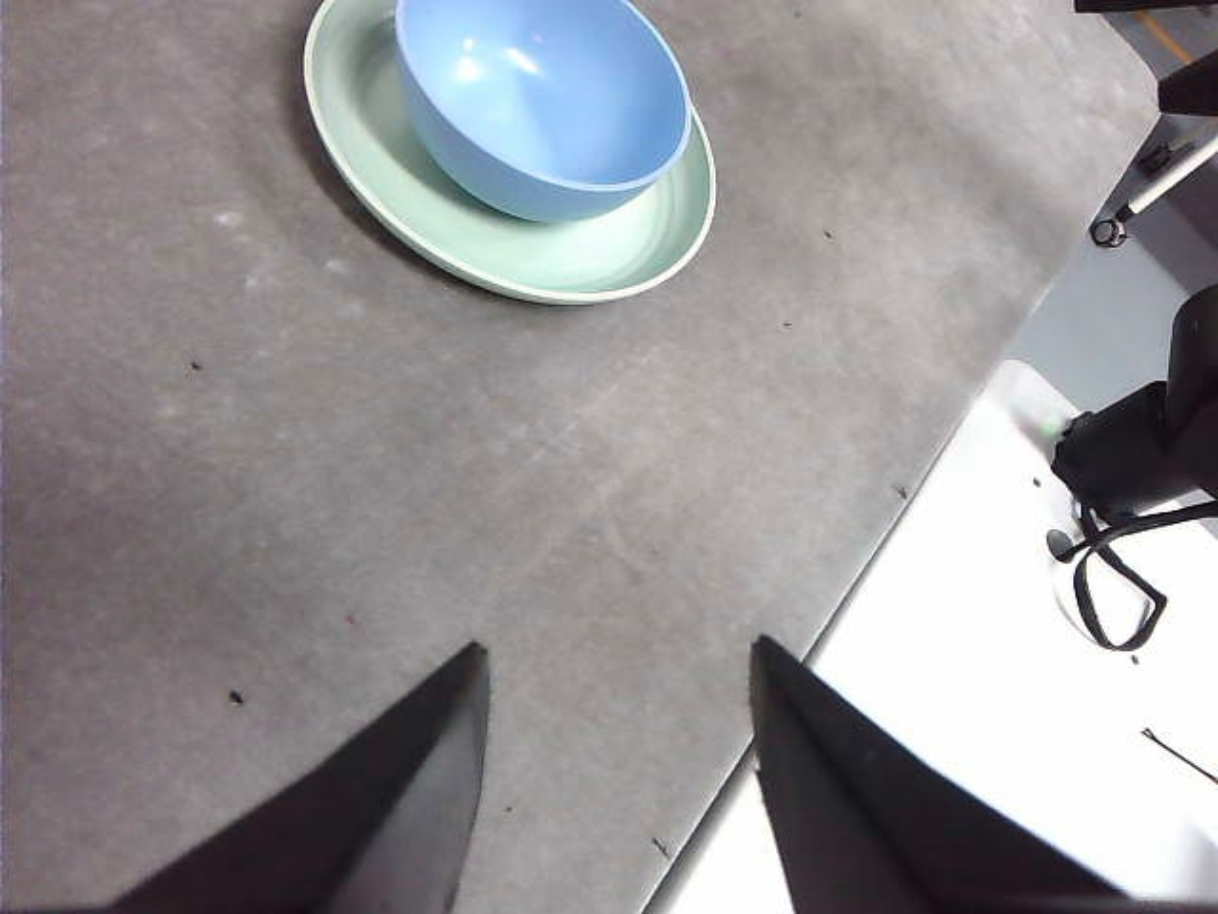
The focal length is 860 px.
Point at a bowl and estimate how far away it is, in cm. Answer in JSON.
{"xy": [552, 105], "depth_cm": 44.3}
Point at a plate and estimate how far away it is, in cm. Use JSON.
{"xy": [615, 256], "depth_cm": 42.6}
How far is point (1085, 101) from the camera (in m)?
0.715
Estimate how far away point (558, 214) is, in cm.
38.4
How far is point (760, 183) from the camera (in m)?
0.500
